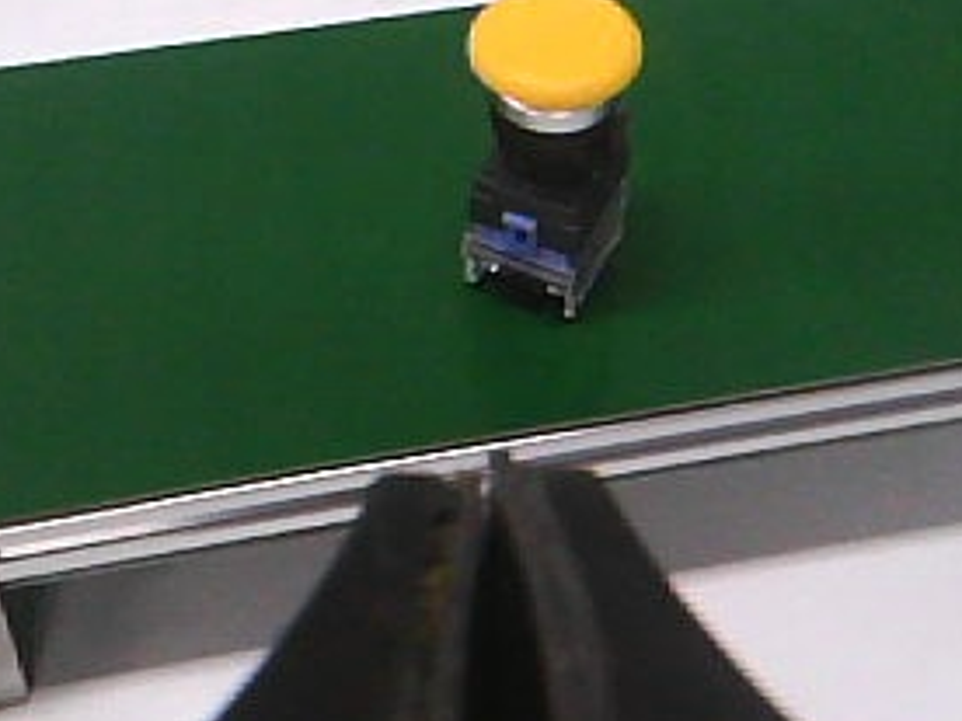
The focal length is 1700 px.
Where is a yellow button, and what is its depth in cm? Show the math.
Location: (545, 43)
Edges: (468, 47), (639, 47)
Size in pixels = 639 - 468 = 171 px
True size ≈ 3.6 cm
Depth = focal length · true size / size in pixels = 1700 · 3.6 / 171 = 35.8 cm
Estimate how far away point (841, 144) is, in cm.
45.4
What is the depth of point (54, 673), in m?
0.423
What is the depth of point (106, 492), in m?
0.377
